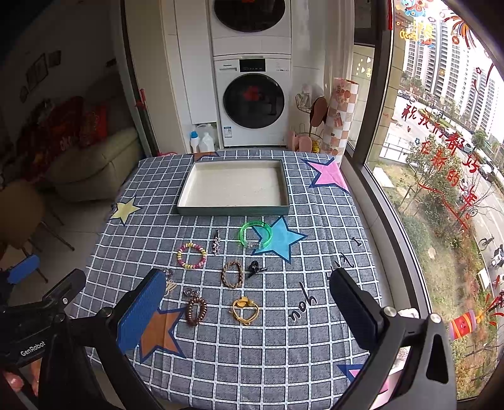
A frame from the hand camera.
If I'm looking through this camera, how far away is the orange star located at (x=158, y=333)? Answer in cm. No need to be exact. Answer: It's 31 cm away.
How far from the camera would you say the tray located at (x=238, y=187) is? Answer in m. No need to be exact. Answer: It's roughly 0.57 m from the lens.
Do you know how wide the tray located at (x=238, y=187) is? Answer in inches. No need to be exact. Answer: Approximately 12 in.
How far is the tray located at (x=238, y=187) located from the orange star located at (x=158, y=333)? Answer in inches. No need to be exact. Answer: I'd say 17 in.
